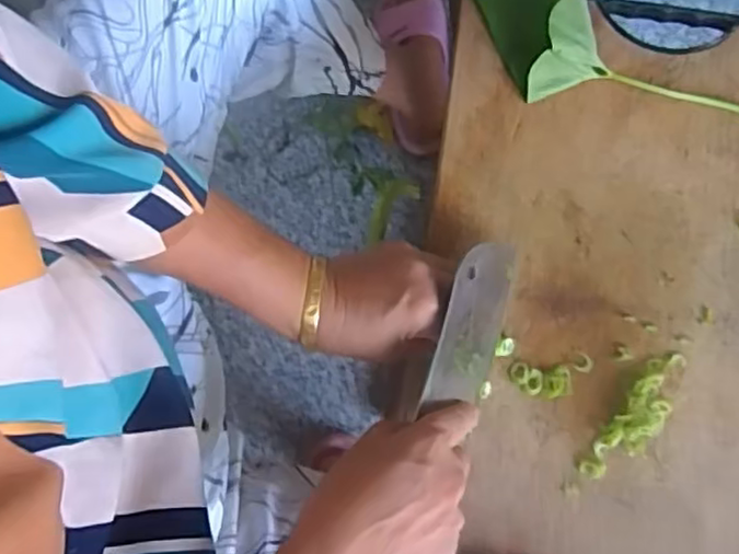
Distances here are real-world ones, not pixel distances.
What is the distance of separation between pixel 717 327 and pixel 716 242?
0.06 meters

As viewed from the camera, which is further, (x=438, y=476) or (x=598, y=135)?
(x=598, y=135)

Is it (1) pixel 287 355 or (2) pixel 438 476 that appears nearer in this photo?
(2) pixel 438 476

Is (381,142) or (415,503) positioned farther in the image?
(381,142)

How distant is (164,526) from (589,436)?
27.2 cm

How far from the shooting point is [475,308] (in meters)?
0.42

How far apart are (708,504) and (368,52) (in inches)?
20.24

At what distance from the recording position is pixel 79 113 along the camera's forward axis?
0.31 metres

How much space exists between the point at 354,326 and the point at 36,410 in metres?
0.19

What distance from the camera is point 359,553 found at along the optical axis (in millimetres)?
326

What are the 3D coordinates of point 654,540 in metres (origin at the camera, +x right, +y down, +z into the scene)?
(0.184, 0.169, 0.450)

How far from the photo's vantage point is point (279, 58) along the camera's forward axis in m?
0.65

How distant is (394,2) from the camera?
2.953 ft

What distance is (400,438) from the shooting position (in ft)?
1.17

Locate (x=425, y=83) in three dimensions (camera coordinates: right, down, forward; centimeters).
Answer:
(6.7, -22.8, 82.3)

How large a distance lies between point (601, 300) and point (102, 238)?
1.041 ft

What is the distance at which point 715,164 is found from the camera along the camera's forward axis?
1.599 ft

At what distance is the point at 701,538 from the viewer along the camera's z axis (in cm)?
44.8

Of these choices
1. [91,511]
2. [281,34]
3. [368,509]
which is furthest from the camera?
[281,34]

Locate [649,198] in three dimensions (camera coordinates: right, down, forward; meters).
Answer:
(0.197, -0.055, 0.487)

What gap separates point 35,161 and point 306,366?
56.8 centimetres

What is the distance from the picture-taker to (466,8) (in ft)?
1.66

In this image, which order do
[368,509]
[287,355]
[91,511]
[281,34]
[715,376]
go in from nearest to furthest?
[91,511], [368,509], [715,376], [281,34], [287,355]
